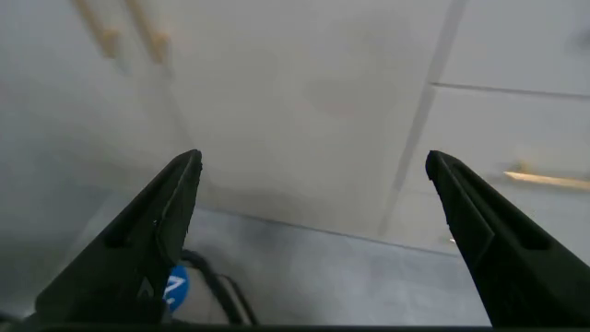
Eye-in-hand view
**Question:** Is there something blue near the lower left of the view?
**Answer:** Yes, there is a round blue patch with a white mark on it near the lower left.

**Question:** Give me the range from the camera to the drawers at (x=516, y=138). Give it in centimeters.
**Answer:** approx. 43.2 centimeters

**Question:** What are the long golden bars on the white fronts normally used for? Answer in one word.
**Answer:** Pulling

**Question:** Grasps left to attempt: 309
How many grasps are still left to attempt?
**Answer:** 309 grasps

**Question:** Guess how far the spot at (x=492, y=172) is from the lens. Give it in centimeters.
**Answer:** approx. 50.0 centimeters

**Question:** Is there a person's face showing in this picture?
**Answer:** No, there isn't.

